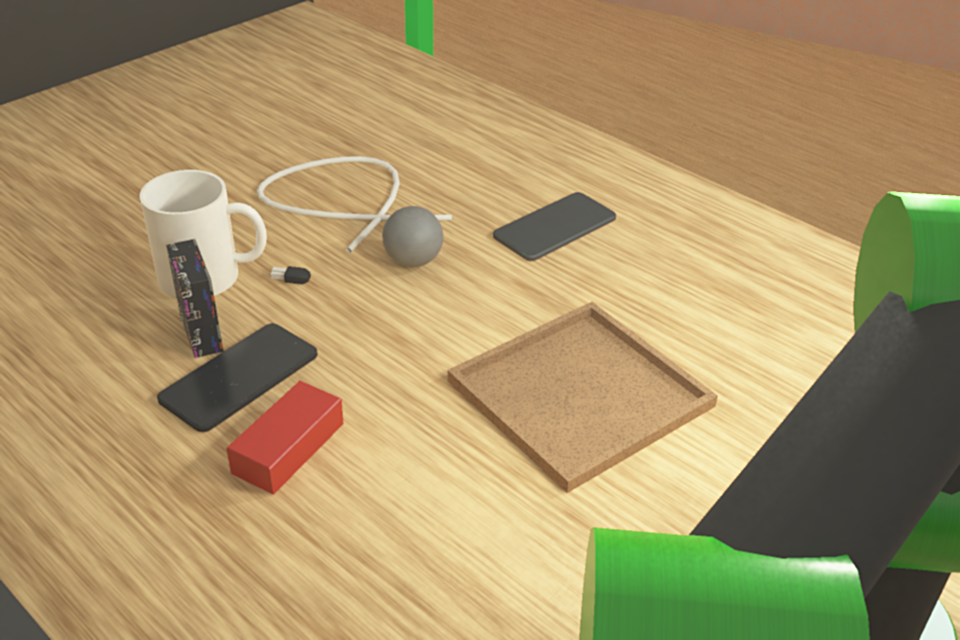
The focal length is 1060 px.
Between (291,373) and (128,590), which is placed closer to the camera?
(128,590)

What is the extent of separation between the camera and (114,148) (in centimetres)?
134.8

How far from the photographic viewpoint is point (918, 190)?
9.859 feet

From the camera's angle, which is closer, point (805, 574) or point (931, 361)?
point (805, 574)

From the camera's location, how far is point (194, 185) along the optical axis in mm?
1115

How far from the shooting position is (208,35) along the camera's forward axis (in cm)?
162.2

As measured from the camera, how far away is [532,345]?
105.6 centimetres

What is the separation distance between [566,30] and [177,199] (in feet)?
9.580

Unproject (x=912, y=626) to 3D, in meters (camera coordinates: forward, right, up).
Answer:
(0.714, 0.293, -0.207)

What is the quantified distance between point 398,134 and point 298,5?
0.463 meters

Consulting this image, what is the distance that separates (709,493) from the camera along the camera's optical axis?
35.88 inches

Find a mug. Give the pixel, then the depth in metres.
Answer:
(196, 225), 1.055 metres

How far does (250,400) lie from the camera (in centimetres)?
98.3

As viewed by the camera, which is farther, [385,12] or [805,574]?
[385,12]

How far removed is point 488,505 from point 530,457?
0.219 ft

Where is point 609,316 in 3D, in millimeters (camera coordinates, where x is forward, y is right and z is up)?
(1076, 132, 4)

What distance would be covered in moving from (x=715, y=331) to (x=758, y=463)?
22.77 inches

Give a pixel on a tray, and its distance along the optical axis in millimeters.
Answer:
(581, 394), 1002 millimeters

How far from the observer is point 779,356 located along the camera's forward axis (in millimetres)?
1056
